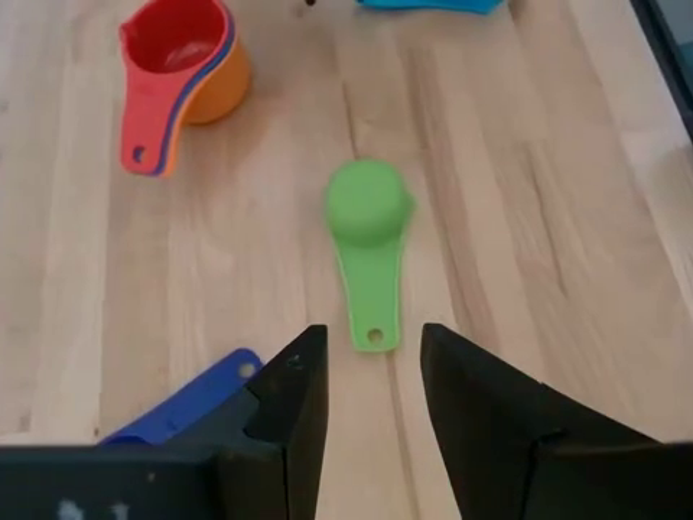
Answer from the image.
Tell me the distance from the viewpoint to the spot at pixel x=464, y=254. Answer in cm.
32 centimetres
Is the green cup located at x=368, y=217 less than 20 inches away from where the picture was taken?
yes
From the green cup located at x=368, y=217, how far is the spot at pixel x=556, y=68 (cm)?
20 centimetres
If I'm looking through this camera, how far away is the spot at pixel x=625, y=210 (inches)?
13 inches
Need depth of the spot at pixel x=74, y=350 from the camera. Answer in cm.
31 centimetres
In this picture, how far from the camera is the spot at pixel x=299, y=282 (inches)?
13 inches
